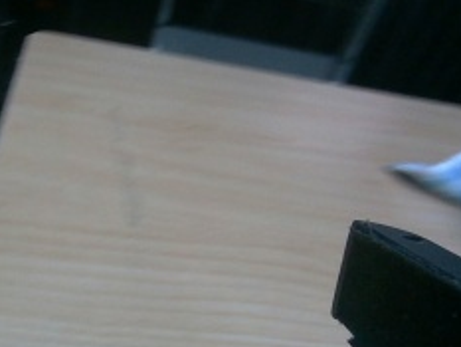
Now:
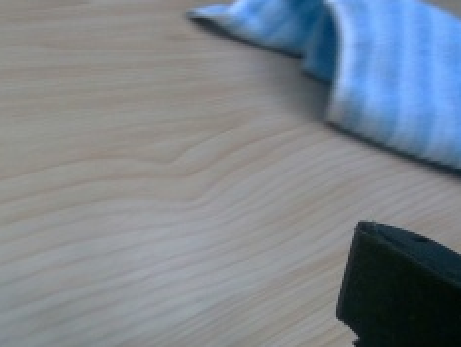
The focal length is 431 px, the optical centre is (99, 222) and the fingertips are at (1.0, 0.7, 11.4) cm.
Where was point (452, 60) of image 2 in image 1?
out of view
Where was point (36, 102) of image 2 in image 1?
[245, 199]
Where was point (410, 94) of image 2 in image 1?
out of view
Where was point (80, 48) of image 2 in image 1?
[284, 172]
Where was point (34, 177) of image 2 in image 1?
[238, 249]
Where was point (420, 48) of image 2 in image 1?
out of view
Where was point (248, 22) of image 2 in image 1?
[451, 183]
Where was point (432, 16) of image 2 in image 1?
out of view
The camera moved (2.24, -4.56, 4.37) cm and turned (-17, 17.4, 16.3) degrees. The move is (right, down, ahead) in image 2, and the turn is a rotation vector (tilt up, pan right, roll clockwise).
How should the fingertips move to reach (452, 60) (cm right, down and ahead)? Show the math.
Match in image 1: out of view, so can't triangulate
Depth by eye ≈ 24.7 cm
Right of the camera ≈ 20.5 cm
Down from the camera ≈ -9.4 cm
From the fingertips = (right, down, depth) − fingertips = (20.5, -9.4, 24.7) − (1.0, 0.7, 11.4) = (19.5, -10.1, 13.3) cm
Between the fingers? no
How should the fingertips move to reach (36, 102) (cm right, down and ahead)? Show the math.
Match in image 1: (245, 199)
Lens distortion: small
Corrected for the turn = (245, 199) rotated by (17, -17.4, -16.3) degrees = (84, 47)
Shift in y = 47 − 102 = -55 px
Pixels from centre = 47 − 222 = -175 px
Depth = (focal length × move down − pixels from centre × move ahead) ÷ shift = (431 × (-4.56) − (-175) × 4.37) ÷ (-55) = (-1965.36 − (-764.75)) ÷ (-55) = -1200.61 ÷ (-55) = 21.8 cm
Right of the camera = (x − centre x) × depth ÷ focal length = (36 − 99) × 21.8 ÷ 431 = -3.2 cm
Down from the camera = (y − centre y) × depth ÷ focal length = (102 − 222) × 21.8 ÷ 431 = -6.1 cm
From the fingertips = (right, down, depth) − fingertips = (-3.2, -6.1, 21.8) − (1.0, 0.7, 11.4) = (-4.2, -6.8, 10.4) cm
Between the fingers? no
